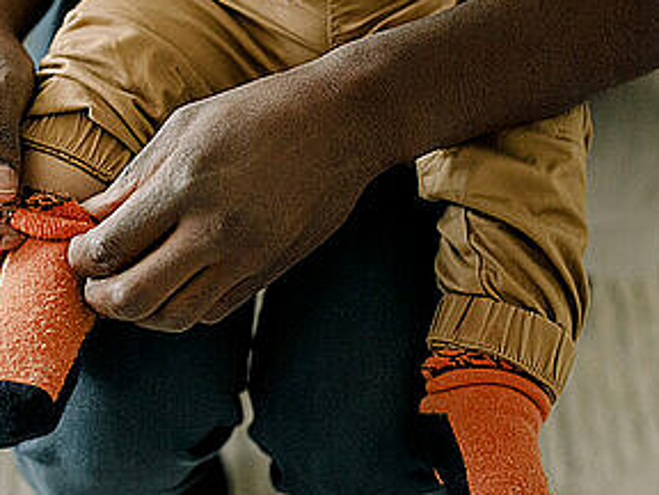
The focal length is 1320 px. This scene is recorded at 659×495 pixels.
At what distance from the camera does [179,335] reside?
31.9 inches

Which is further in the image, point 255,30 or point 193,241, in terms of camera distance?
point 255,30

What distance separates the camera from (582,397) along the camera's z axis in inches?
49.6

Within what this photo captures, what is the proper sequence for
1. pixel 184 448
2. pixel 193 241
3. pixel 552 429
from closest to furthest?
pixel 193 241 → pixel 184 448 → pixel 552 429

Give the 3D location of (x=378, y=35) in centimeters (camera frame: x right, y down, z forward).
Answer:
(3, -12, 78)

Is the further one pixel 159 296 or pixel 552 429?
pixel 552 429

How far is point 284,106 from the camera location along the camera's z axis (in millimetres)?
737

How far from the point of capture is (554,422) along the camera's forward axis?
1.24m

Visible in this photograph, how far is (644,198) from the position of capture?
39.4 inches

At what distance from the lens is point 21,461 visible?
89 cm

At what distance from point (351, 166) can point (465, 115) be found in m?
0.08

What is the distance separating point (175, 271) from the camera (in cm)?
71

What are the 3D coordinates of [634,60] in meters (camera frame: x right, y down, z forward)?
(0.18, -0.11, 0.80)

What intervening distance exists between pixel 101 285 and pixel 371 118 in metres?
0.18

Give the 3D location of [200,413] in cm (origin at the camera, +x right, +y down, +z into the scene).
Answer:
(-8, 10, 82)

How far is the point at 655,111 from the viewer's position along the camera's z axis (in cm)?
97

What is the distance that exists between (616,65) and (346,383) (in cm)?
25

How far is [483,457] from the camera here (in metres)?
0.73

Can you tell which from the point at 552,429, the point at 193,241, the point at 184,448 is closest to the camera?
the point at 193,241

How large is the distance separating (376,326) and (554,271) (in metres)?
0.11

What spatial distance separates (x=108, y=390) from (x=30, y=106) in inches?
7.0

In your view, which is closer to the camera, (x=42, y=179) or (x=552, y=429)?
(x=42, y=179)

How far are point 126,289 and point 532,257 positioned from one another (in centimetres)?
24
